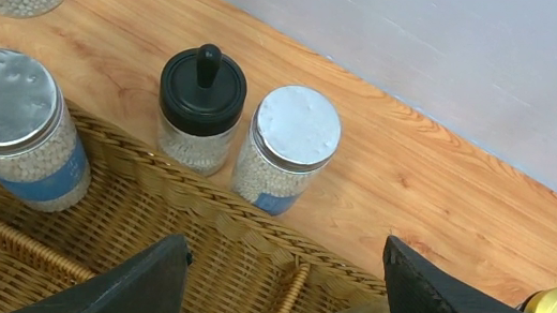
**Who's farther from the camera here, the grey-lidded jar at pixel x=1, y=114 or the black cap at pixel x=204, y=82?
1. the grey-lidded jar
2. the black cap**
2.

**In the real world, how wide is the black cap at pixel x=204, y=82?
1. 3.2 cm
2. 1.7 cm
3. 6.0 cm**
3.

